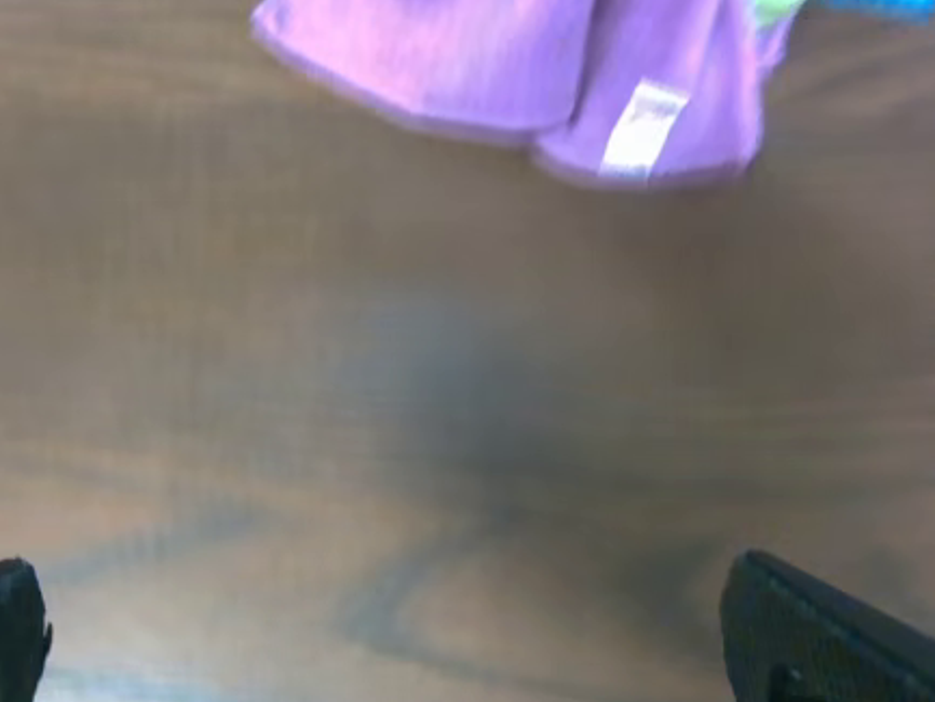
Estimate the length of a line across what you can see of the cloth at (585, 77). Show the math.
Physical size ≈ 18.3 cm
Edge pixels: (318, 77), (763, 77)
Size in the image = 763 − 318 = 445 px
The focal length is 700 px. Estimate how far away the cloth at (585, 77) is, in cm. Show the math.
Depth = focal length × physical size / size in the image = 700 × 18.3 / 445 = 28.8 cm
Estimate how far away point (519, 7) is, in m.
0.279
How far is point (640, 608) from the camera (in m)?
0.231
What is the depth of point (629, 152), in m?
0.286
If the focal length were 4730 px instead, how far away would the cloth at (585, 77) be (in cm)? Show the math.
Depth = focal length × physical size / size in the image = 4730 × 18.3 / 445 = 194.5 cm
